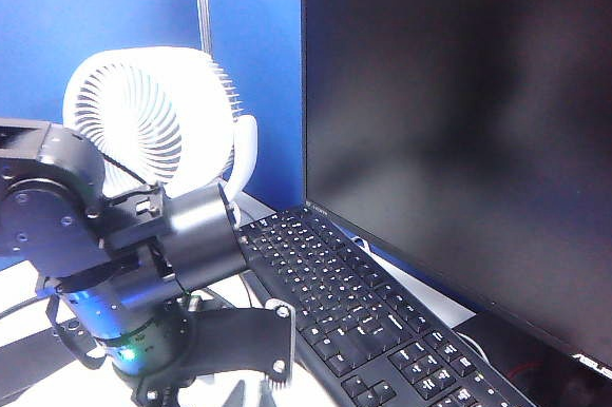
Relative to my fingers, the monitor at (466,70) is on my right.
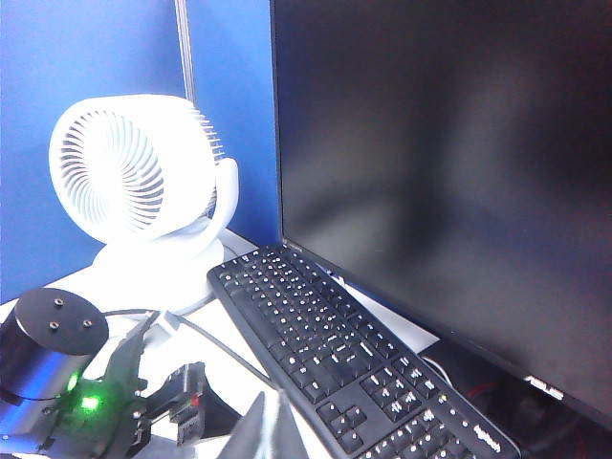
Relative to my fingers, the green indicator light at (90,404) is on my left.
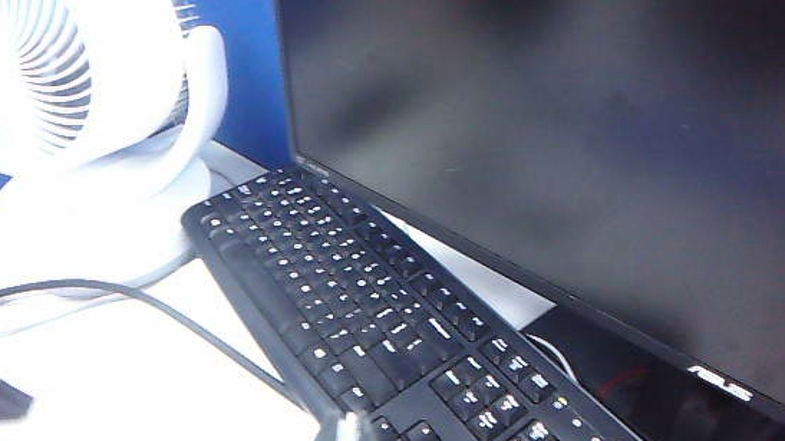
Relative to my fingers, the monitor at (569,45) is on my right.
